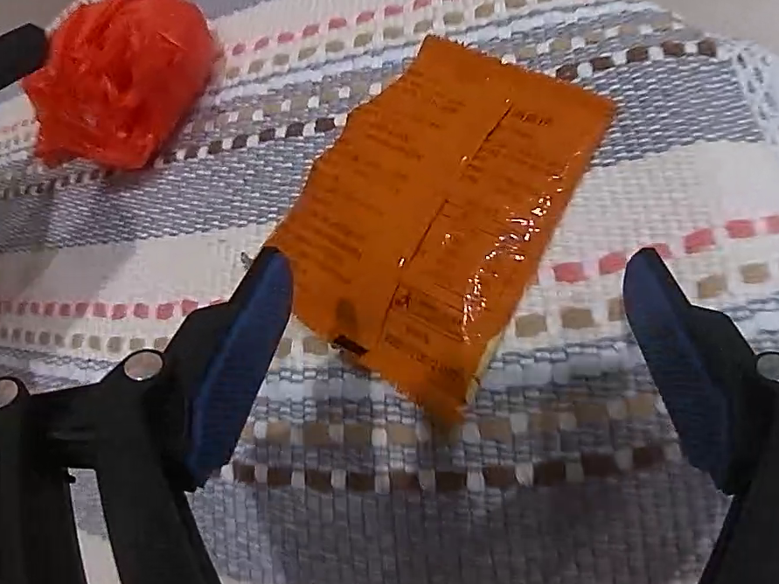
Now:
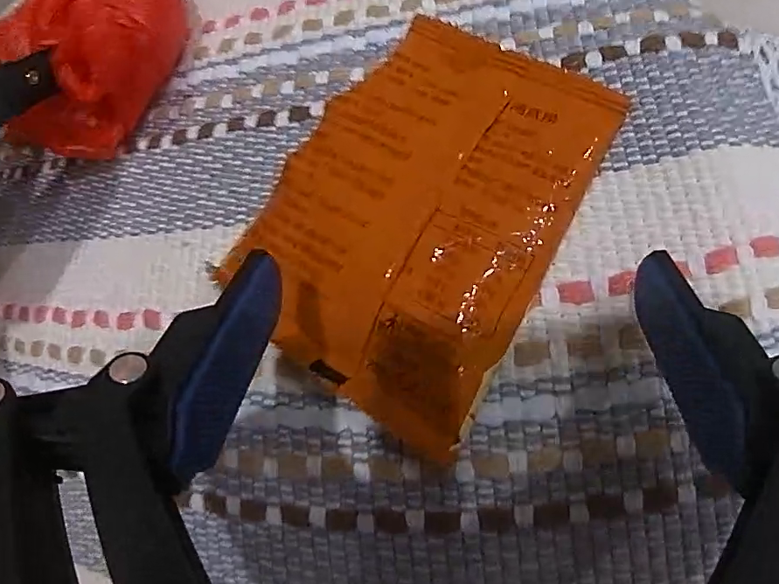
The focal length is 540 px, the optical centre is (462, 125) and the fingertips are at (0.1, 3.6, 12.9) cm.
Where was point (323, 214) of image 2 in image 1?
[346, 209]
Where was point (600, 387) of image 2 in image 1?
[591, 356]
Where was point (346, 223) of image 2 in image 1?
[366, 216]
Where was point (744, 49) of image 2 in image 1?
[722, 56]
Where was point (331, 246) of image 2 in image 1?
[353, 236]
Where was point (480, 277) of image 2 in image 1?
[484, 259]
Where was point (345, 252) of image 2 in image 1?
[365, 241]
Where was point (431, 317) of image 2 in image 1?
[442, 294]
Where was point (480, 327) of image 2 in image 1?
[484, 302]
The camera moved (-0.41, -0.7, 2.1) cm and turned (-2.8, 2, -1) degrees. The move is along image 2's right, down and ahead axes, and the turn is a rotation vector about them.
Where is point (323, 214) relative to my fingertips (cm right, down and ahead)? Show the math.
In image 1: (346, 209)
Lens distortion: small
Without the rotation = (346, 209) rotated by (2.8, -2, 1) degrees = (326, 181)
Disparity in y = 181 - 214 = -33 px
Pixels from centre = 181 - 125 = 56 px
Depth = (focal length × move down - pixels from centre × move ahead) / disparity = (540 × (-0.7) - 56 × 2.1) / (-33) = (-378 - 117.6) / (-33) = -495.6 / (-33) = 15.0 cm
Right of the camera ≈ -4.0 cm
Down from the camera ≈ 2.6 cm
Offset = (right, down, depth) - fingertips = (-4.0, 2.6, 15.0) - (0.1, 3.6, 12.9) = (-4.1, -1.0, 2.1) cm
Between the fingers? no
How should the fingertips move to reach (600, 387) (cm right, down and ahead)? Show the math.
In image 1: (591, 356)
Lens distortion: too large to triangulate
Depth ≈ 11.4 cm
Right of the camera ≈ 3.3 cm
Down from the camera ≈ 6.2 cm
Offset = (right, down, depth) - fingertips = (3.3, 6.2, 11.4) - (0.1, 3.6, 12.9) = (3.2, 2.6, -1.5) cm
Between the fingers? no
